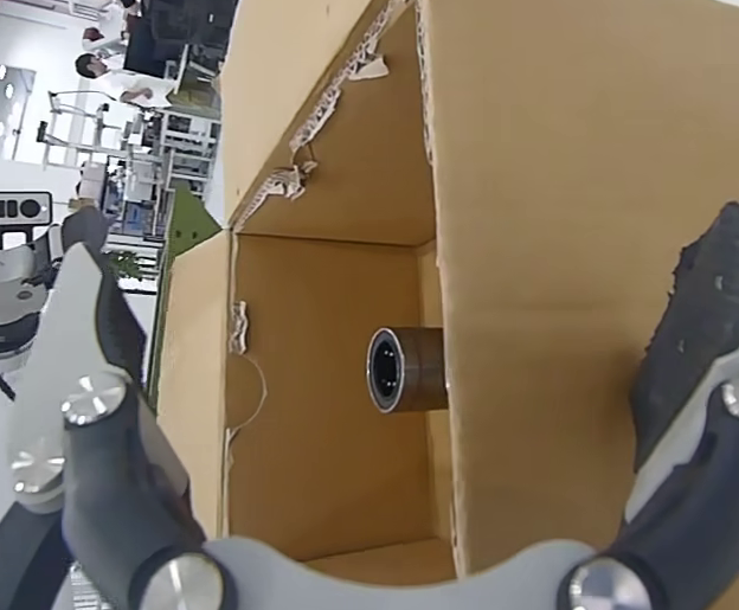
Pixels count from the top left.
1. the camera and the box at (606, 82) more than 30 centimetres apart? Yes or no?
no
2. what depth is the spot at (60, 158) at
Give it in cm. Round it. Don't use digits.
five hundred eighty-six centimetres
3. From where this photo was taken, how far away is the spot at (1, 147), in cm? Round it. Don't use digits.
six hundred five centimetres
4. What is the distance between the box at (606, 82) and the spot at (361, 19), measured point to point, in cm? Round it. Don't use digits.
nine centimetres
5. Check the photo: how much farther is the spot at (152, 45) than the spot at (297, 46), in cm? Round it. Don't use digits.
three hundred seventy-one centimetres
